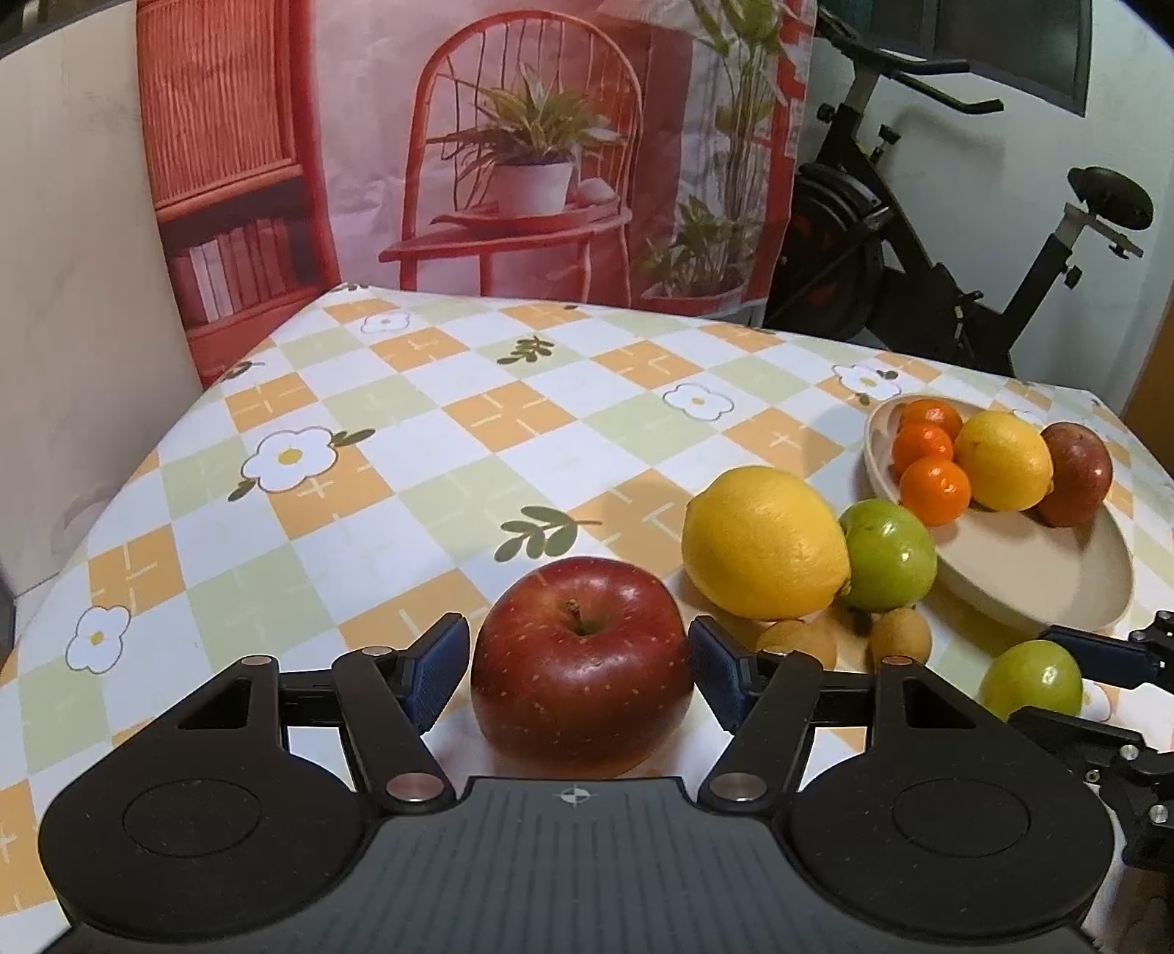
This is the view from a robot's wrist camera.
1. Could you work out the distance between the big lemon near (764,544) and the table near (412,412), in cm? A rough figure will do.
21 cm
2. Could you work out the distance between the red apple near (582,665) and the tan plate near (1028,566), in cm? A rough figure will do.
27 cm
3. The red apple: how wide, in cm? A rough figure will do.
5 cm
